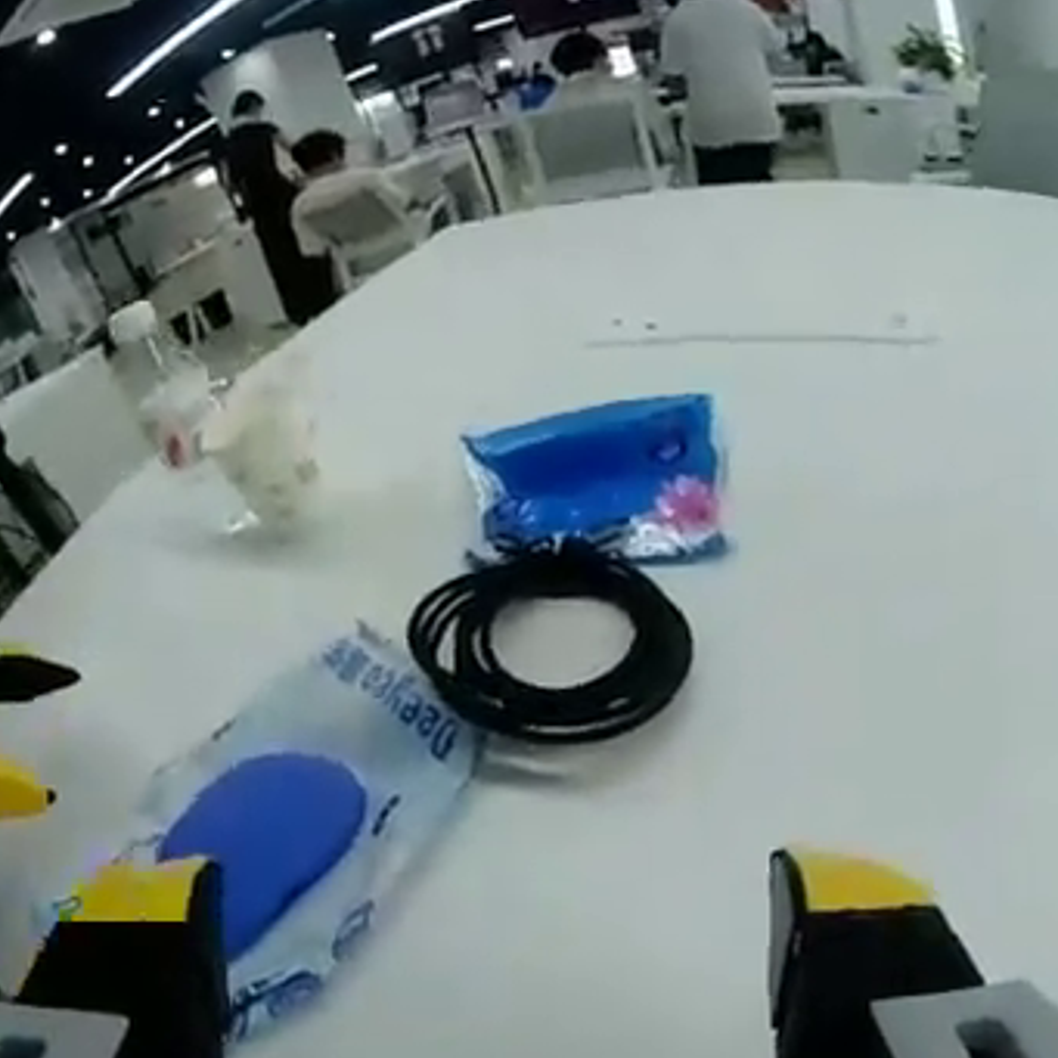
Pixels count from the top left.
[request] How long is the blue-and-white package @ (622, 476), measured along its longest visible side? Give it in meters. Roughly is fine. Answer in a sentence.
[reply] It measures roughly 0.12 m.
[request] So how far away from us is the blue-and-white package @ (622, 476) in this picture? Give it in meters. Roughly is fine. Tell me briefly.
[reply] Estimated at 0.31 m.
